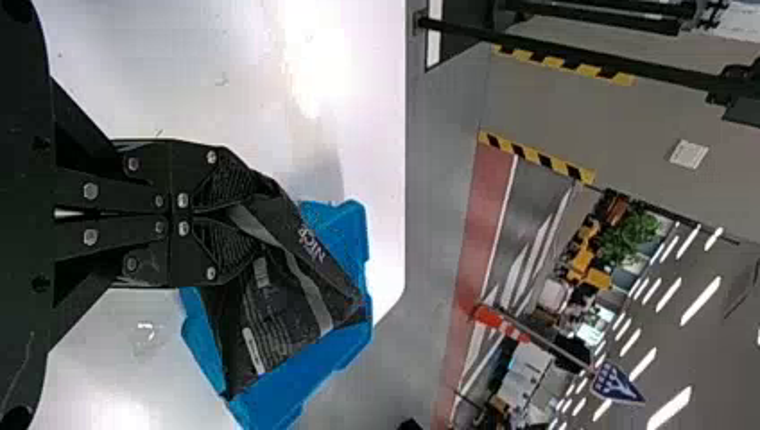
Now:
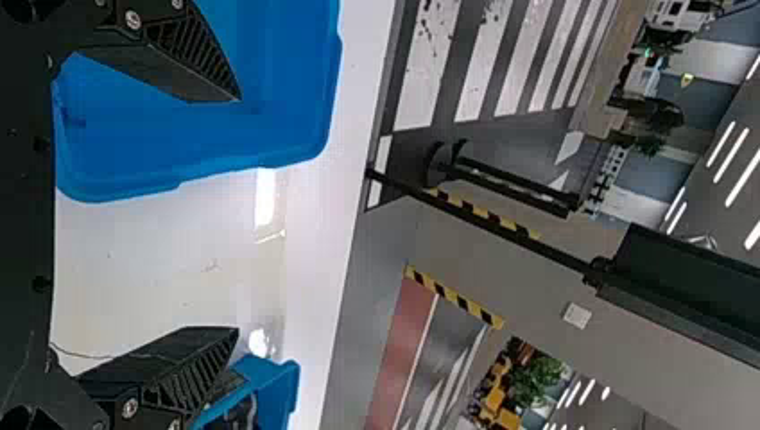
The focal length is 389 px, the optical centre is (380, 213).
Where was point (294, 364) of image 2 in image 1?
[357, 204]
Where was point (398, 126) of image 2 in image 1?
out of view
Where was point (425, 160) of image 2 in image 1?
[488, 1]
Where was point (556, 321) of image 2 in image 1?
[662, 164]
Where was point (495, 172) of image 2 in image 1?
[580, 0]
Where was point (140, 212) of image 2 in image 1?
out of view
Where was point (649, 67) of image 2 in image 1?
out of view
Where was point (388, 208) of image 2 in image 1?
[452, 65]
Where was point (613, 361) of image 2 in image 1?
[735, 200]
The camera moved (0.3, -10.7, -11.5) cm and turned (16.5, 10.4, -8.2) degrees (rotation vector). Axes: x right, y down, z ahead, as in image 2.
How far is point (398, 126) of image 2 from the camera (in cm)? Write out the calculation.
Match in image 1: out of view, so can't triangulate
Depth by eye: about 209.5 cm
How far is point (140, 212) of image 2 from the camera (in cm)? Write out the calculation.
Match in image 1: out of view, so can't triangulate
Depth by eye: about 35.8 cm
